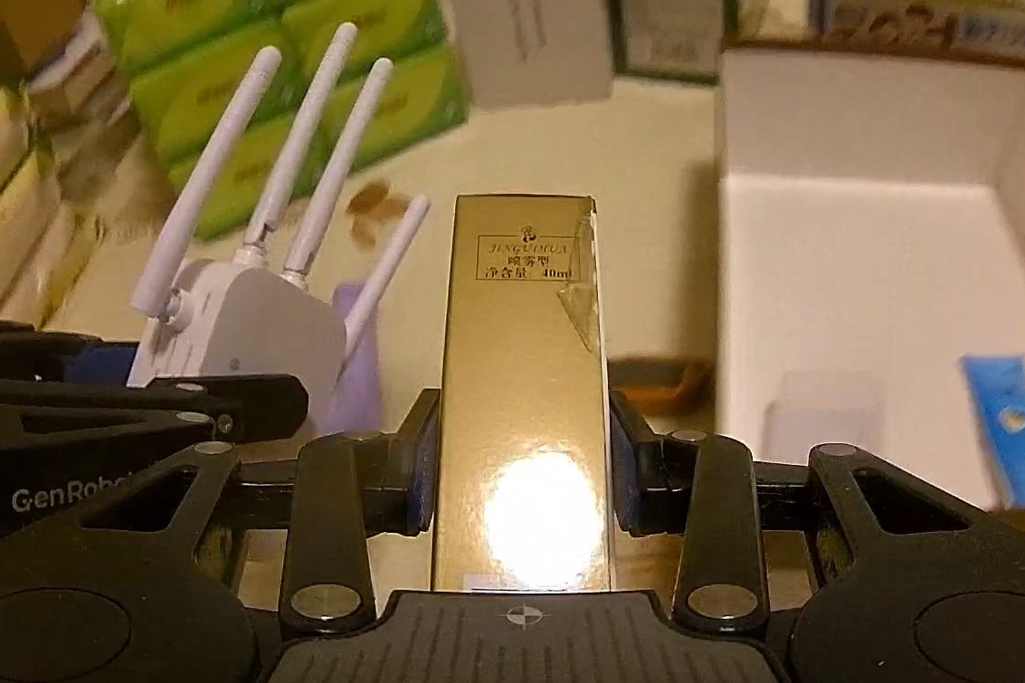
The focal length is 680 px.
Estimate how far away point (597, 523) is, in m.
0.111
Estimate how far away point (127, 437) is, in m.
0.102
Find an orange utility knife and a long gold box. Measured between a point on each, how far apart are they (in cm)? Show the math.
Orange utility knife: at (655, 373), depth ≈ 35.8 cm
Long gold box: at (523, 368), depth ≈ 12.8 cm
Gap in the image plane ≈ 8.5 cm
Depth gap = 35.8 - 12.8 = 23.0 cm
Straight-line distance = √(gap in the image plane² + depth gap²) = √(8.5² + 23.0²) = 24.5 cm
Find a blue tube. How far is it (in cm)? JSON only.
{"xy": [1008, 414], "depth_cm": 29.5}
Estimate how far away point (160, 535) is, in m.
0.063
